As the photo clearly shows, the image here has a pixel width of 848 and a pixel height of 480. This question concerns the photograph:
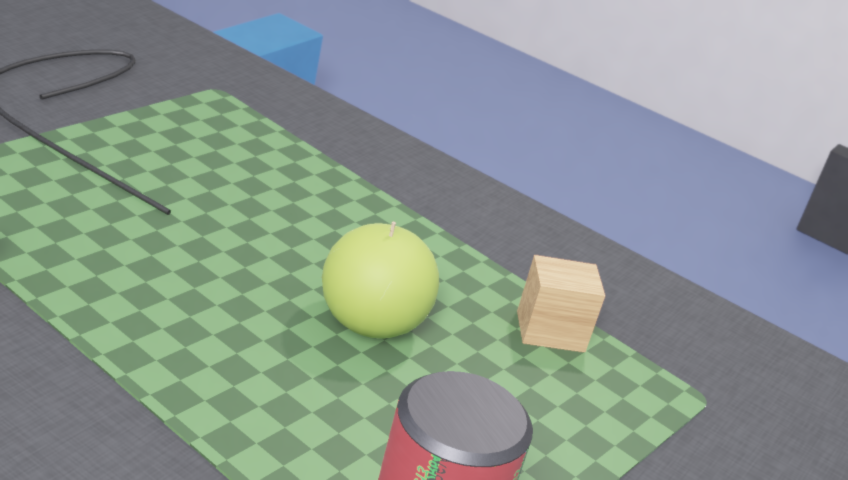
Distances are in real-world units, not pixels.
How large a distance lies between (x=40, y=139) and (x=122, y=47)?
8.00 inches

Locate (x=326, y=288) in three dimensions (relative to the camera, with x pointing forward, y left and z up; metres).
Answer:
(0.777, 0.064, -0.032)

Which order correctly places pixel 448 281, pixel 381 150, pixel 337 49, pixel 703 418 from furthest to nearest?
pixel 337 49, pixel 381 150, pixel 448 281, pixel 703 418

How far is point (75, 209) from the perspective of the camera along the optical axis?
854mm

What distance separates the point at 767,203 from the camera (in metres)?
2.914

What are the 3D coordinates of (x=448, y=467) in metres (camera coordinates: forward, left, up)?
(0.539, -0.011, -0.103)

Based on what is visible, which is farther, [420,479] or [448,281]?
[448,281]

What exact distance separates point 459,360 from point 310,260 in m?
0.140

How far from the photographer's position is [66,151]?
0.910 metres

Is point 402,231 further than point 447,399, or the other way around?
point 402,231

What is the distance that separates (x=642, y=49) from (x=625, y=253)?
2336 millimetres

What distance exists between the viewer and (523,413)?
1.868 feet

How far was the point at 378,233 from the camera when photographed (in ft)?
2.544

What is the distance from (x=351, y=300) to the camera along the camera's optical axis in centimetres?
76.1

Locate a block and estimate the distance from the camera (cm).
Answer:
(560, 303), 81.3 cm

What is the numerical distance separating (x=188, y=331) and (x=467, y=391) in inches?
10.11

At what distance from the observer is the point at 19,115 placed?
0.953 m

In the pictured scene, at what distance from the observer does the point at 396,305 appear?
2.492 feet
